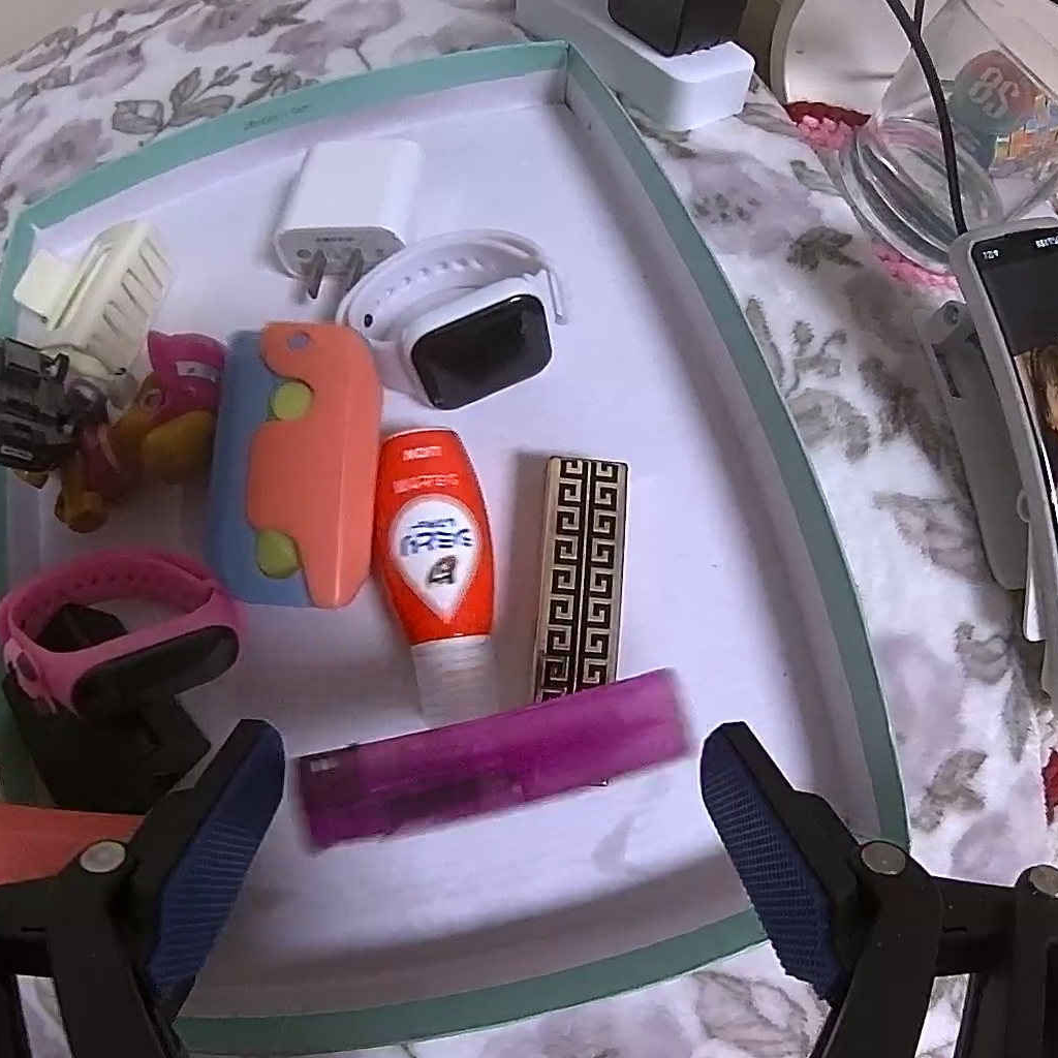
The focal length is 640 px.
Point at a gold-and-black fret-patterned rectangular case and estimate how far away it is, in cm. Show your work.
Position in the image: (579, 580)
Endpoints: (538, 577), (622, 580)
Size in the image = √((622 − 538)² + (580 − 577)²) = 84 px
Real size ≈ 2.1 cm
Depth = focal length × real size / size in the image = 640 × 2.1 / 84 = 16.0 cm
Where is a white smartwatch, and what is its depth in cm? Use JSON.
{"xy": [464, 334], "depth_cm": 15.4}
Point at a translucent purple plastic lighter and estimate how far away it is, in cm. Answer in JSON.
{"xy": [492, 761], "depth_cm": 10.9}
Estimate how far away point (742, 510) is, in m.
0.173
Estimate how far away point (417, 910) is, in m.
0.151
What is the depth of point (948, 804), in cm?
15.2
